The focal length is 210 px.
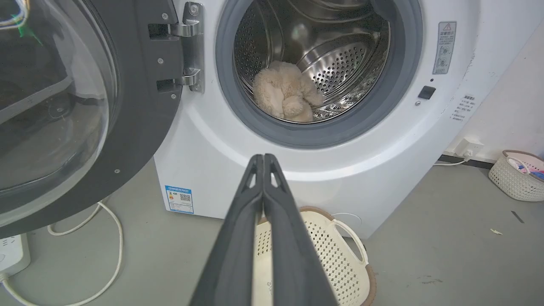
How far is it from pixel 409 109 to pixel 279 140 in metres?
0.255

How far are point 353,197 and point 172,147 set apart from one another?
43.6 centimetres

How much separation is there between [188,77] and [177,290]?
47.1 cm

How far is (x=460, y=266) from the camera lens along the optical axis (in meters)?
0.624

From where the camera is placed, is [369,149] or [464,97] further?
[369,149]

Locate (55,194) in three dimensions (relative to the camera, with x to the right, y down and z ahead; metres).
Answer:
(-0.240, 0.053, 0.226)

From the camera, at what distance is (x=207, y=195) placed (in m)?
0.538

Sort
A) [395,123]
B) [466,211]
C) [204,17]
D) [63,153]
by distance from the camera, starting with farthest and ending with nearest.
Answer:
[466,211]
[395,123]
[204,17]
[63,153]

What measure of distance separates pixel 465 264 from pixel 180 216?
0.916 metres

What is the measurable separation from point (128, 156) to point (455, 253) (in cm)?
97.4

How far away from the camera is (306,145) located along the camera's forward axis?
0.448m

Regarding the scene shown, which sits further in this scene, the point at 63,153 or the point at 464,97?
the point at 464,97

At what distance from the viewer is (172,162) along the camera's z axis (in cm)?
47.5

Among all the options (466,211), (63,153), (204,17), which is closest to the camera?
(63,153)

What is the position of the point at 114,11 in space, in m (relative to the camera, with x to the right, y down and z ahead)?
(-0.173, -0.154, 0.225)

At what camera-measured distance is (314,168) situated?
48.0cm

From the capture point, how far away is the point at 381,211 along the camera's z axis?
0.532 metres

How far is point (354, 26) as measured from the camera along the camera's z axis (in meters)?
0.644

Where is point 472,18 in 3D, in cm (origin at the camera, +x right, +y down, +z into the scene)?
(29.5, -18.7, 27.8)

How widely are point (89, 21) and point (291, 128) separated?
14.74 inches

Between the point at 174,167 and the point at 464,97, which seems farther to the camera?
the point at 174,167

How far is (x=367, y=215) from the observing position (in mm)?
547

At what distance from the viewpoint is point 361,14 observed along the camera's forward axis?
24.46 inches
